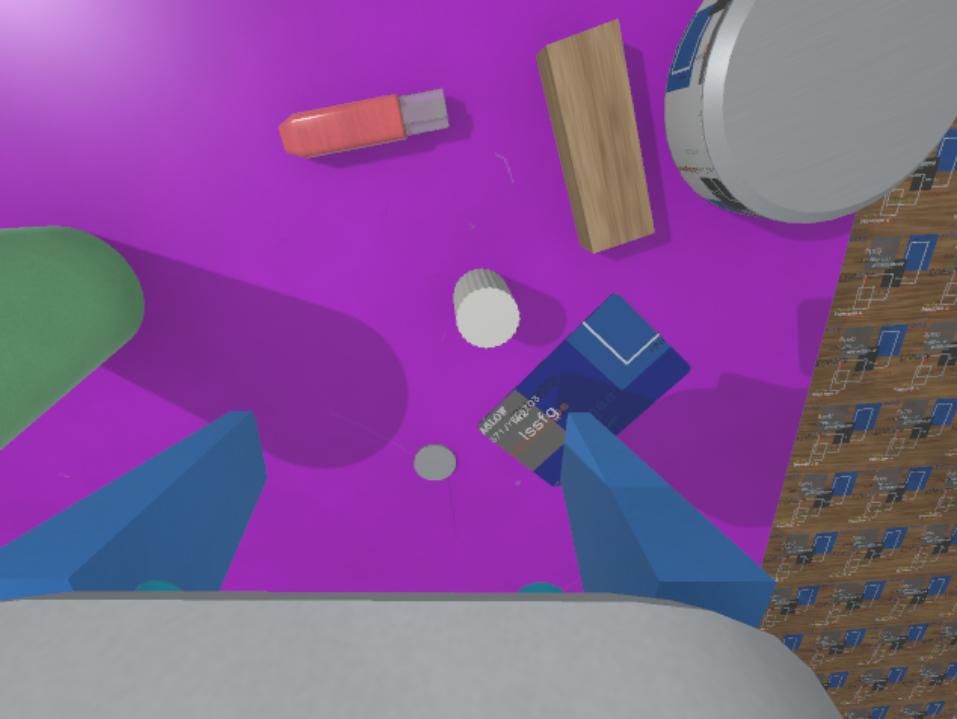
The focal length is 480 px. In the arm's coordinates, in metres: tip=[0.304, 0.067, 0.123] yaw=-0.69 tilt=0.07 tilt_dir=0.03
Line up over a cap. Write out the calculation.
Cap: pixel (485, 308)
Going straight down, the gripper lands at: (424, 295)
Offset right in the picture: about 0.022 m
Offset up in the picture: about 0.004 m
Picture right, in the arm's axes = (cos(yaw), sin(yaw)) = (cos(-0.69), sin(-0.69)) = (0.771, -0.637)
Picture up, in the arm's axes = (-sin(yaw), cos(yaw)) = (0.637, 0.771)
Move = offset right * picture right + offset up * picture up = 0.022 * (0.771, -0.637) + 0.004 * (0.637, 0.771) = (0.020, -0.011) m
New position = tip + move = (0.304, 0.067) + (0.020, -0.011) = (0.324, 0.056) m
Length of the move = sqrt(0.020^2 + (-0.011)^2) = 0.023 m
Lined up to begin with (within 0.02 m)? 0.023 >= 0.02, so no
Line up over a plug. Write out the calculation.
Plug: pixel (363, 123)
Going straight down, the gripper lands at: (424, 295)
Offset right in the picture: about -0.018 m
Offset up in the picture: about 0.063 m
Picture right, in the arm's axes = (cos(yaw), sin(yaw)) = (cos(-0.69), sin(-0.69)) = (0.771, -0.637)
Picture up, in the arm's axes = (-sin(yaw), cos(yaw)) = (0.637, 0.771)
Move = offset right * picture right + offset up * picture up = -0.018 * (0.771, -0.637) + 0.063 * (0.637, 0.771) = (0.026, 0.060) m
New position = tip + move = (0.304, 0.067) + (0.026, 0.060) = (0.330, 0.127) m
Length of the move = sqrt(0.026^2 + 0.060^2) = 0.065 m
Lined up to begin with (within 0.02 m)? 0.065 >= 0.02, so no
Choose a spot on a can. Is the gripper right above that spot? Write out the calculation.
Can: pixel (817, 97)
Going straight down, the gripper lands at: (424, 295)
Offset right in the picture: about 0.120 m
Offset up in the picture: about 0.070 m
Picture right, in the arm's axes = (cos(yaw), sin(yaw)) = (cos(-0.69), sin(-0.69)) = (0.771, -0.637)
Picture up, in the arm's axes = (-sin(yaw), cos(yaw)) = (0.637, 0.771)
Move = offset right * picture right + offset up * picture up = 0.120 * (0.771, -0.637) + 0.070 * (0.637, 0.771) = (0.137, -0.022) m
New position = tip + move = (0.304, 0.067) + (0.137, -0.022) = (0.441, 0.045) m
Length of the move = sqrt(0.137^2 + (-0.022)^2) = 0.139 m
Lined up (within 0.02 m)? 0.139 >= 0.02, so no
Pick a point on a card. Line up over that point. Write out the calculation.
Card: pixel (586, 378)
Going straight down, the gripper lands at: (424, 295)
Offset right in the picture: about 0.072 m
Offset up in the picture: about -0.038 m
Picture right, in the arm's axes = (cos(yaw), sin(yaw)) = (cos(-0.69), sin(-0.69)) = (0.771, -0.637)
Picture up, in the arm's axes = (-sin(yaw), cos(yaw)) = (0.637, 0.771)
Move = offset right * picture right + offset up * picture up = 0.072 * (0.771, -0.637) + (-0.038) * (0.637, 0.771) = (0.031, -0.075) m
New position = tip + move = (0.304, 0.067) + (0.031, -0.075) = (0.335, -0.008) m
Length of the move = sqrt(0.031^2 + (-0.075)^2) = 0.081 m
Lined up to begin with (within 0.02 m)? 0.081 >= 0.02, so no
